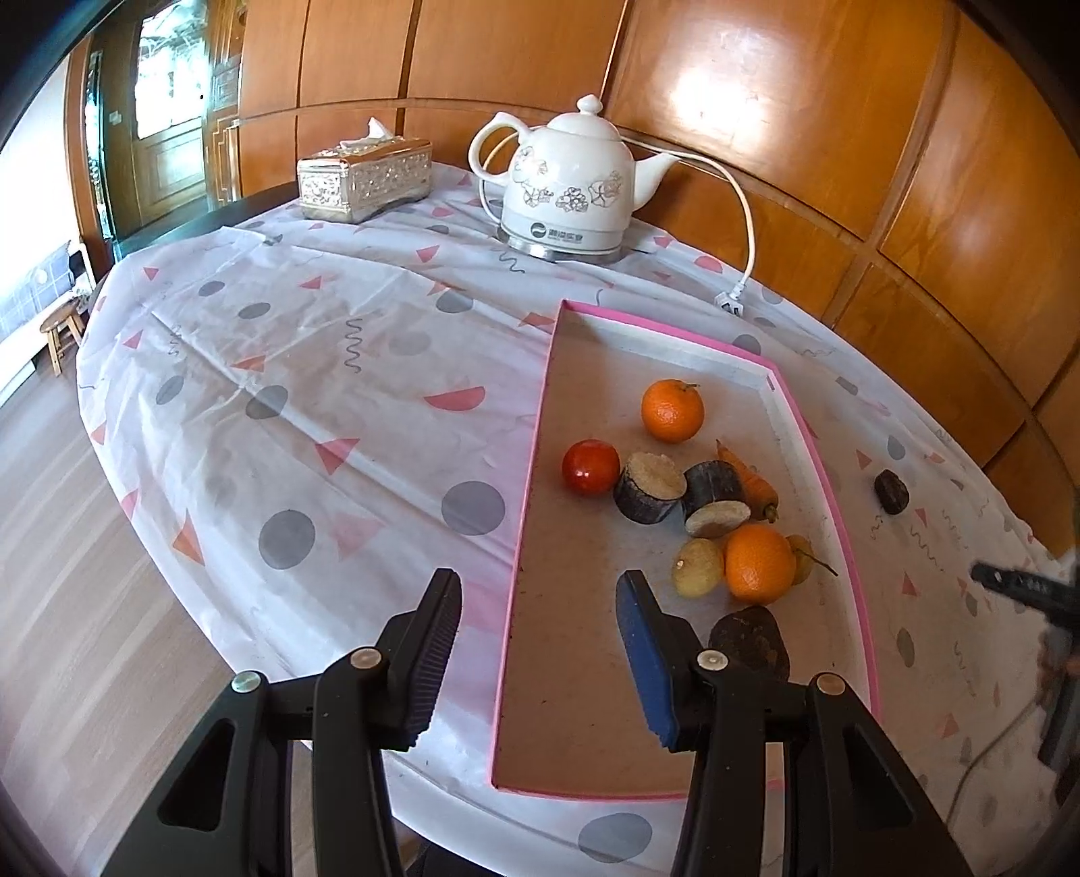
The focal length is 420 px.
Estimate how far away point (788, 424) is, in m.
0.27
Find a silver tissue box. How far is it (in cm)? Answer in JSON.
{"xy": [365, 177], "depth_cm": 39.6}
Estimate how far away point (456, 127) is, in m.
0.50
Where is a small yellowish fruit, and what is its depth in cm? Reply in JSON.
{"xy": [698, 558], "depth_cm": 17.5}
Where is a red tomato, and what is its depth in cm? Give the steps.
Location: (591, 466)
Endpoints: (561, 467), (620, 467)
Apparent span = 620 - 561 = 59 px
Actual span ~ 3.0 cm
Depth = focal length * actual span / apparent span = 420 * 3.0 / 59 = 21.4 cm
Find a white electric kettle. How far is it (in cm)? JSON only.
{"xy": [567, 195], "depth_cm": 35.6}
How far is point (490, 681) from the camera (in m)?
0.15
